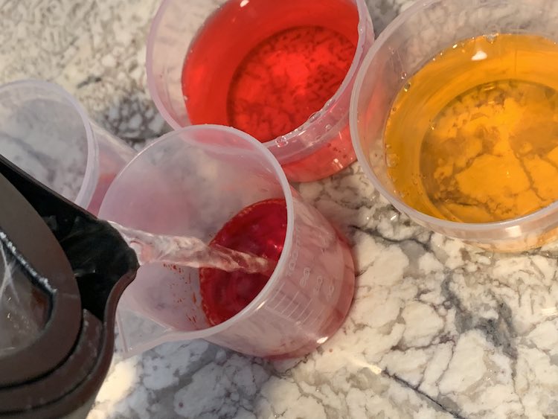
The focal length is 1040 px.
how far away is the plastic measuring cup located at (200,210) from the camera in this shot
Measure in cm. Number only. 37.9
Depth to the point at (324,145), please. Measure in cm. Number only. 37.1
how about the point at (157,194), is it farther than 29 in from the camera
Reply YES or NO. NO
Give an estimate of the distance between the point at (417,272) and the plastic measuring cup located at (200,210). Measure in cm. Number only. 8.2
